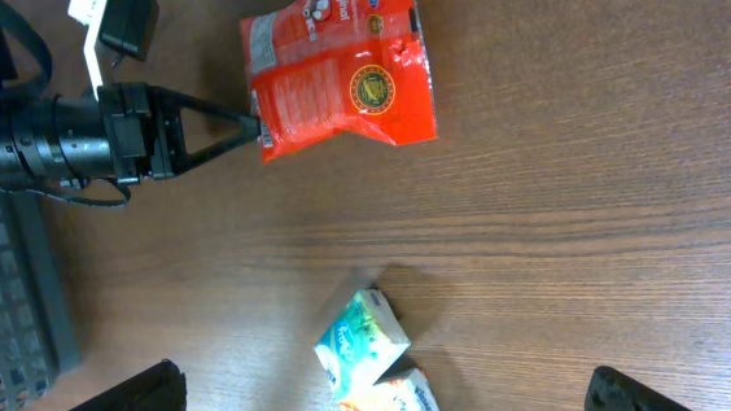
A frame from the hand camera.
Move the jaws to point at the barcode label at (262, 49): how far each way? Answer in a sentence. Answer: Centering the claw on the barcode label at (262, 49) means moving it 0.088 m to the left and 0.065 m up.
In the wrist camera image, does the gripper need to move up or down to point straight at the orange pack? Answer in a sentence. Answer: To point straight at the orange pack, the robot's hand shifts in its camera picture up.
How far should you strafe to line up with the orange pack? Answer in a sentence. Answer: The horizontal offset in the image from the tool tip to the orange pack is 0.034 m to the left.
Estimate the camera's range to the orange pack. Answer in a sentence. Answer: The distance between the lens and the orange pack is 0.269 m.
